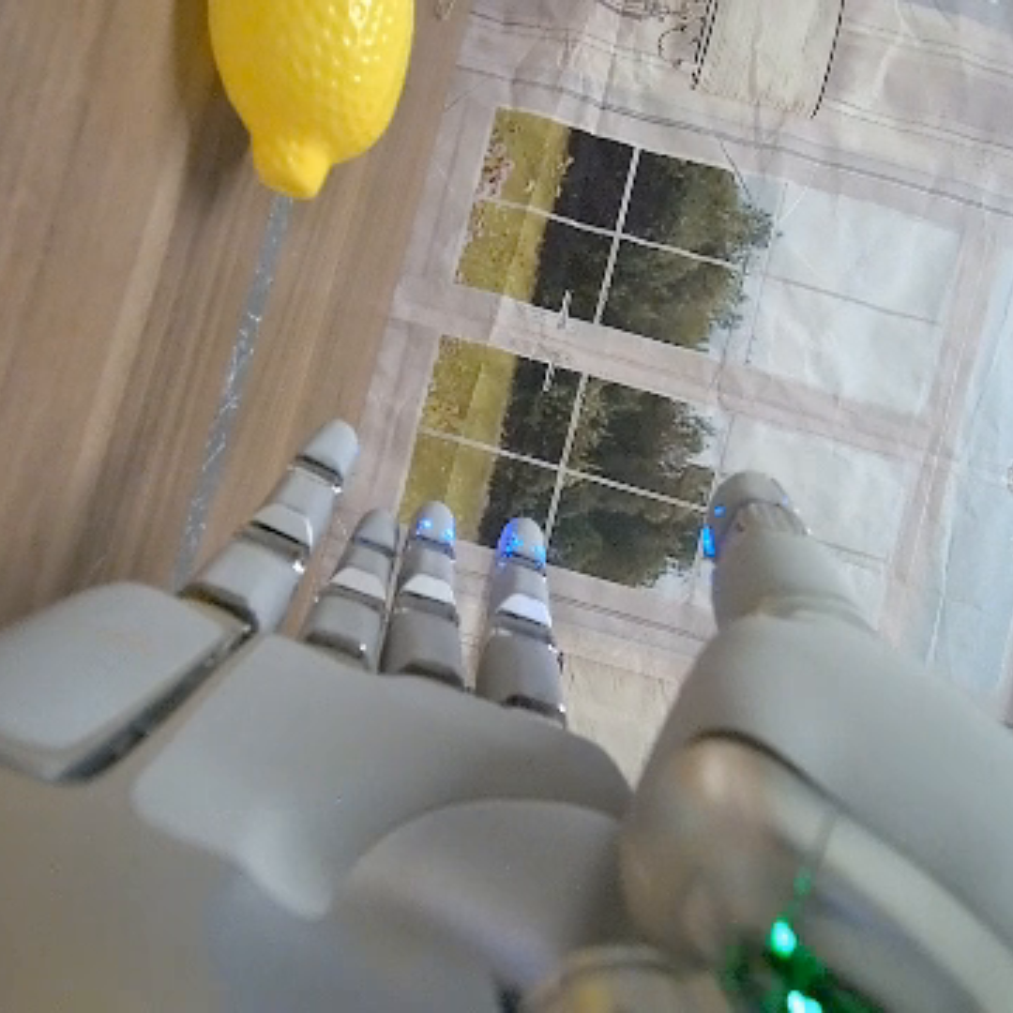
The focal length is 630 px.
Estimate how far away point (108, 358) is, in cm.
17.7
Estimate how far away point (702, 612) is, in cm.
52.5
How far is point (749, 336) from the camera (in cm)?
53.0
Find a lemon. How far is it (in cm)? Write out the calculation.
Position in the image: (313, 54)
Edges: (229, 98), (398, 98)
Apparent span = 398 - 229 = 169 px
Real span: about 4.9 cm
Depth = focal length * real span / apparent span = 630 * 4.9 / 169 = 18.3 cm
